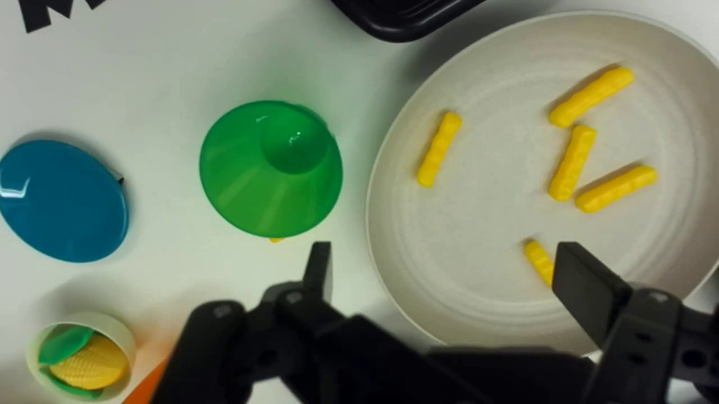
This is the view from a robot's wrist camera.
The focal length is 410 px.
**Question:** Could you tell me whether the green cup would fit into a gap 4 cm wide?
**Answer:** No

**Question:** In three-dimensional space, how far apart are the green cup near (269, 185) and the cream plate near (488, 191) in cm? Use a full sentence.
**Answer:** Going straight from the green cup to the cream plate covers 15.8 cm.

